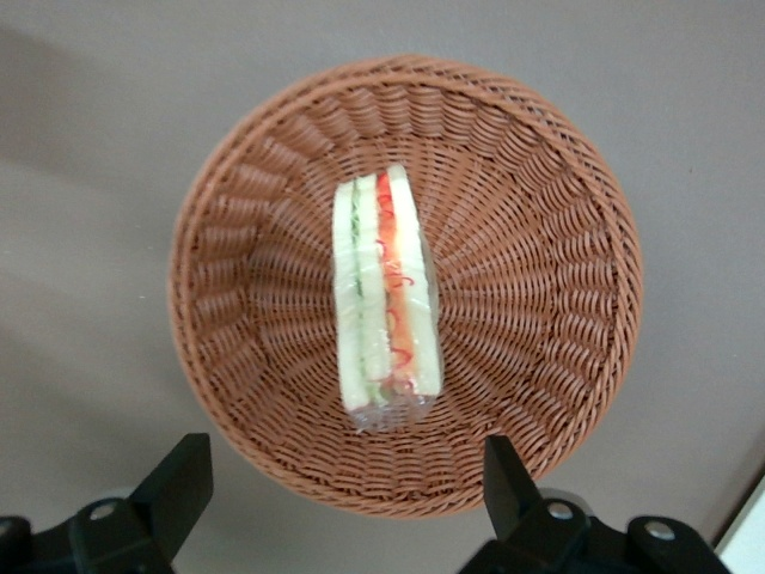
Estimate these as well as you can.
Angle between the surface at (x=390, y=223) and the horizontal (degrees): 45
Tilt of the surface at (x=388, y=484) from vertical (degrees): 35
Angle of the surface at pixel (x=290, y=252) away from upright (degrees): 80
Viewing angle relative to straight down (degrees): 11
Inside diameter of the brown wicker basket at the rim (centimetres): 27.4
